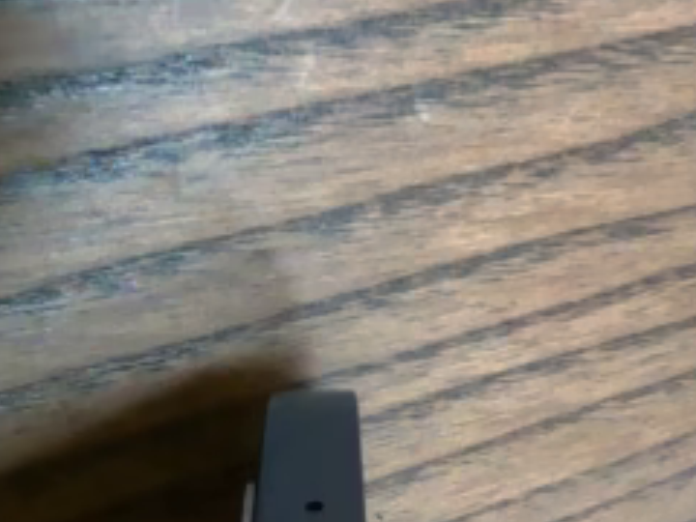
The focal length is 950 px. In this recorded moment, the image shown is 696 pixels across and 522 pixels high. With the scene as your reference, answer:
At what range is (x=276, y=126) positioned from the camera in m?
0.079

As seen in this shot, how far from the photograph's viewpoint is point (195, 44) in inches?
2.89

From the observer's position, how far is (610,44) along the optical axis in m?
0.093

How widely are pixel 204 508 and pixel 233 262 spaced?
0.024m

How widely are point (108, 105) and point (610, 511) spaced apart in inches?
3.15

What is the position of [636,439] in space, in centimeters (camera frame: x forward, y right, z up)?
(11.4, 3.5, -2.2)

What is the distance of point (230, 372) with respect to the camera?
8.4 cm

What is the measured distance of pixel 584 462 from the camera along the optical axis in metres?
0.111

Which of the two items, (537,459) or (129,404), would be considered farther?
(537,459)

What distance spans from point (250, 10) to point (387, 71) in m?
0.013

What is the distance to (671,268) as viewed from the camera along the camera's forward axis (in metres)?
0.107

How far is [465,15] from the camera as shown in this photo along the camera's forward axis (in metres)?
0.084

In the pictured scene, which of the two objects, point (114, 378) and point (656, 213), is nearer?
point (114, 378)

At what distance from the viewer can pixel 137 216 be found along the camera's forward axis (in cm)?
7.5

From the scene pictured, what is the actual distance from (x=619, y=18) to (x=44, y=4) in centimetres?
5.3

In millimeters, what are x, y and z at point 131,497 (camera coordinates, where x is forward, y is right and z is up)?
(83, -19, -21)

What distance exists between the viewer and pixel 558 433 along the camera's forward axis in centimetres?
10.7

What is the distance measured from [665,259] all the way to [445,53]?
3.9cm

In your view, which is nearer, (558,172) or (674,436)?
(558,172)

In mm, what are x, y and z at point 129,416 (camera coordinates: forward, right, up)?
(80, -19, -13)
